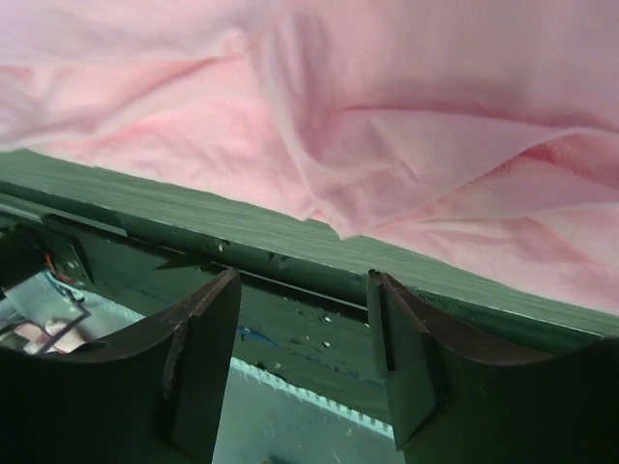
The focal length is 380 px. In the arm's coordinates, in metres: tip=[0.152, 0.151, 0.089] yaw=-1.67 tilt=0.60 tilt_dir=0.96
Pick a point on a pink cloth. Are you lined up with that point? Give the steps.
Pink cloth: pixel (443, 130)
Where the gripper would land if lowered vertically: (366, 209)
Offset right in the image: about 0.030 m
Offset up in the image: about 0.048 m
Image right, in the arm's axes = (cos(yaw), sin(yaw)) = (cos(-1.67), sin(-1.67)) = (-0.099, -0.995)
Image up, in the arm's axes = (-sin(yaw), cos(yaw)) = (0.995, -0.099)
Move = offset right * image right + offset up * image up = 0.030 * (-0.099, -0.995) + 0.048 * (0.995, -0.099) = (0.045, -0.035) m
New position = tip + move = (0.152, 0.151) + (0.045, -0.035) = (0.197, 0.116) m
Distance to move = sqrt(0.045^2 + (-0.035)^2) = 0.057 m
Lined up (within 0.02 m)? 0.057 >= 0.02, so no
